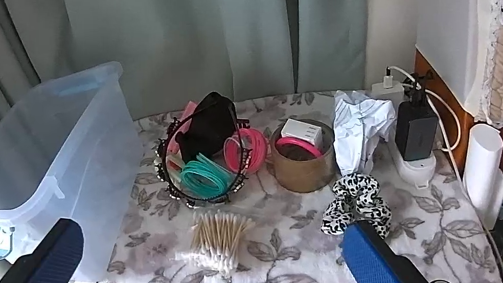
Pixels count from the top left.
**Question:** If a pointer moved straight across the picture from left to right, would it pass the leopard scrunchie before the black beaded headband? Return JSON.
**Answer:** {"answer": "no"}

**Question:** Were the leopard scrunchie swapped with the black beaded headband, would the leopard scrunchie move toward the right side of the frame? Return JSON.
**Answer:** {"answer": "no"}

